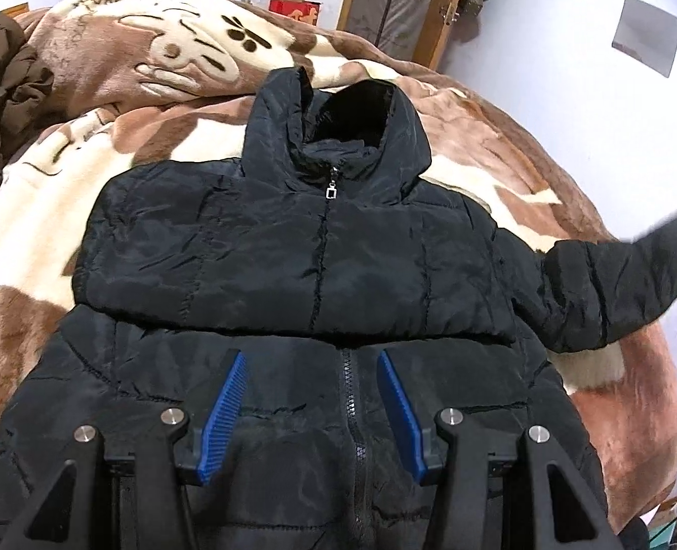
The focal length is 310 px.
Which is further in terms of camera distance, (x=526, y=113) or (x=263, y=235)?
(x=526, y=113)

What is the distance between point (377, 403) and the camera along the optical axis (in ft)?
0.687

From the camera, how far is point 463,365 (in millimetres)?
240

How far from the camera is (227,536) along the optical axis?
0.398ft

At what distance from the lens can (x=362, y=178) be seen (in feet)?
1.156

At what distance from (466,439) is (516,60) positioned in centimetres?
228.4

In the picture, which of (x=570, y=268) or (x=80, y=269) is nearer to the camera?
(x=80, y=269)

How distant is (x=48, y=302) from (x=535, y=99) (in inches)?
84.11

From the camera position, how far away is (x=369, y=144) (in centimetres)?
41.4

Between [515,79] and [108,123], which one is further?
[515,79]

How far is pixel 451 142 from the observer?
624 millimetres

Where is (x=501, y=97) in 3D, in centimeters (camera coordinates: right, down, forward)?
(113.0, -117.9, 163.9)

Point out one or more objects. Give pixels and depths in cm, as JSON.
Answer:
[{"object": "black puffer jacket", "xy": [304, 256], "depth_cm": 24.5}]

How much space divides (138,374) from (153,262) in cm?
9.1

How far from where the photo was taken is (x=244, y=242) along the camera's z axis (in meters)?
0.240

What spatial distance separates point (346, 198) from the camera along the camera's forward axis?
343mm

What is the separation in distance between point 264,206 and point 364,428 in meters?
0.198

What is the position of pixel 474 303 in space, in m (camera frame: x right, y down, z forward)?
(0.126, 0.026, 0.268)
